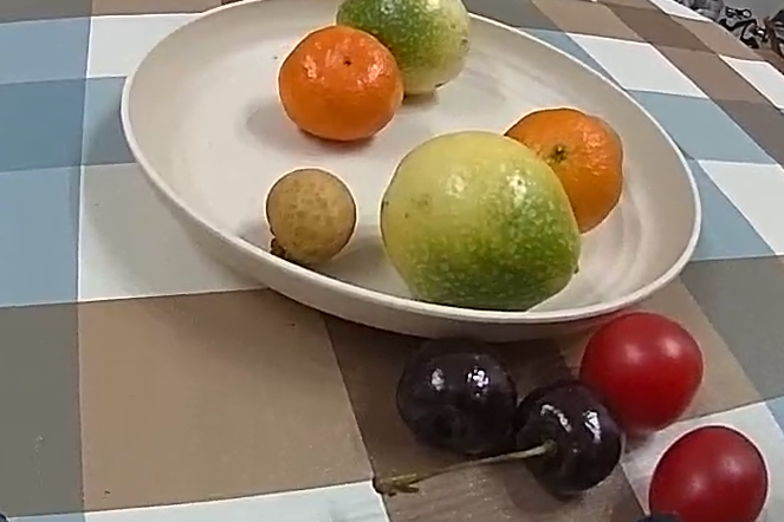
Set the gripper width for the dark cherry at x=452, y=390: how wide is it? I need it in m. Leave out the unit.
0.030
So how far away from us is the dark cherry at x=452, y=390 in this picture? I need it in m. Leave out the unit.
0.171
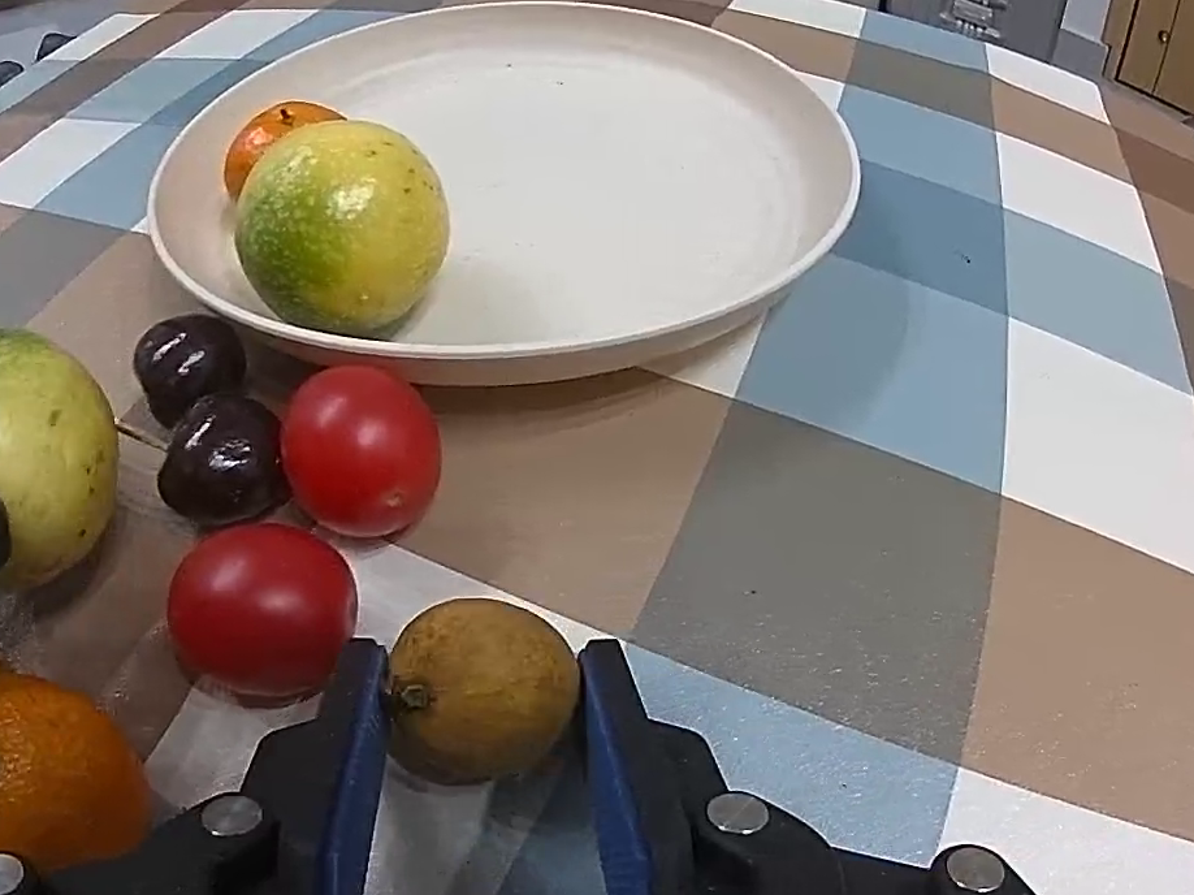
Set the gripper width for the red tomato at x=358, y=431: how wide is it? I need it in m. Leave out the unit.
0.029
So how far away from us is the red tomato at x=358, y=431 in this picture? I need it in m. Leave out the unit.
0.139
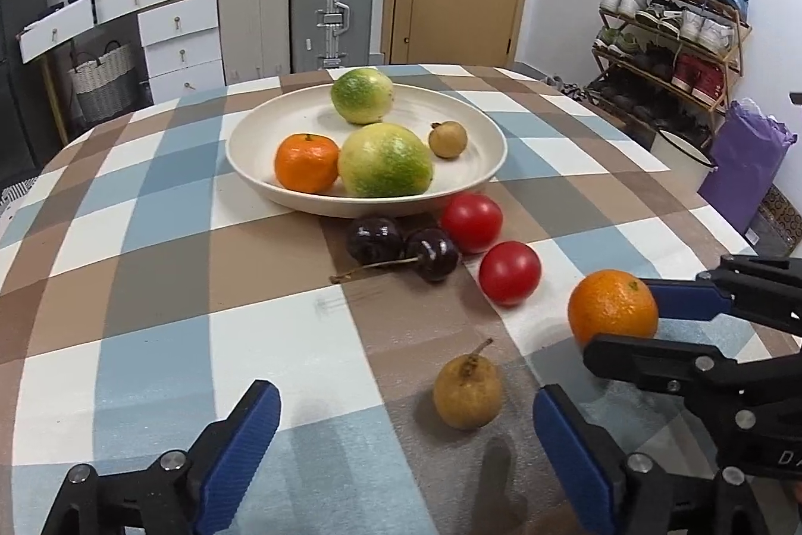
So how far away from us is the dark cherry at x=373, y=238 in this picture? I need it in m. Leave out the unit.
0.182
